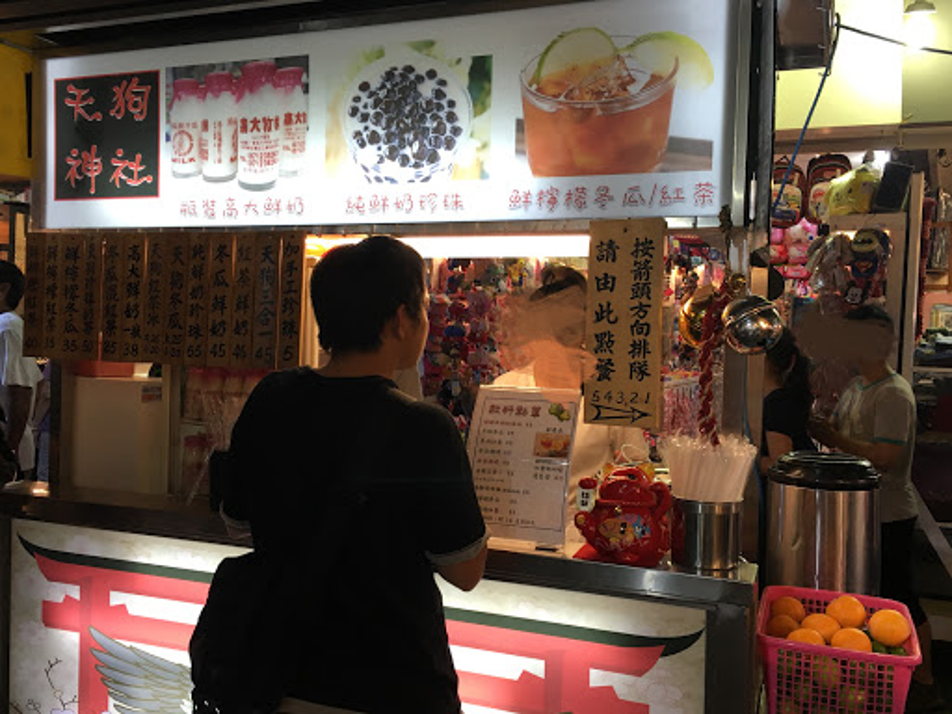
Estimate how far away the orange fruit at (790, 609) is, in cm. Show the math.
Opposite edges: (770, 605), (806, 614)
Real span ≈ 10.3 cm
Span in the image = sqrt((806 - 770)^2 + (614 - 605)^2) = 37 px
Focal length ≈ 820 px
Distance = focal length * real span / span in the image = 820 * 10.3 / 37 = 228.3 cm
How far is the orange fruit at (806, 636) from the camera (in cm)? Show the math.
Opposite edges: (788, 635), (825, 641)
Real span ≈ 9.8 cm
Span in the image = sqrt((825 - 788)^2 + (641 - 635)^2) = 37 px
Distance = focal length * real span / span in the image = 820 * 9.8 / 37 = 217.2 cm
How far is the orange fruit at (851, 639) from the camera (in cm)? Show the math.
Opposite edges: (830, 639), (872, 647)
Real span ≈ 10.9 cm
Span in the image = sqrt((872 - 830)^2 + (647 - 639)^2) = 43 px
Distance = focal length * real span / span in the image = 820 * 10.9 / 43 = 207.9 cm
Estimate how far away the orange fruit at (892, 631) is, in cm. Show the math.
Opposite edges: (867, 626), (912, 626)
Real span ≈ 11.6 cm
Span in the image = 912 - 867 = 45 px
Distance = focal length * real span / span in the image = 820 * 11.6 / 45 = 211.4 cm
